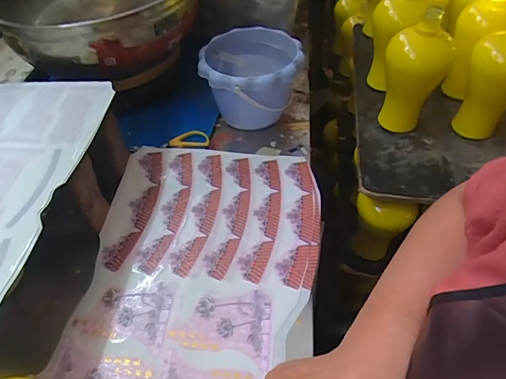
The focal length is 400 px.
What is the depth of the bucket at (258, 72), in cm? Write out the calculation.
Edges: (197, 65), (302, 65)
True size ≈ 16.8 cm
Apparent size = 302 − 197 = 105 px
Depth = focal length × true size / apparent size = 400 × 16.8 / 105 = 64.0 cm
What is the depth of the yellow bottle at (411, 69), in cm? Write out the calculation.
Edges: (444, 10), (377, 120)
True size ≈ 21.8 cm
Apparent size = √((444 − 377)² + (120 − 10)²) = 129 px
Depth = focal length × true size / apparent size = 400 × 21.8 / 129 = 67.6 cm
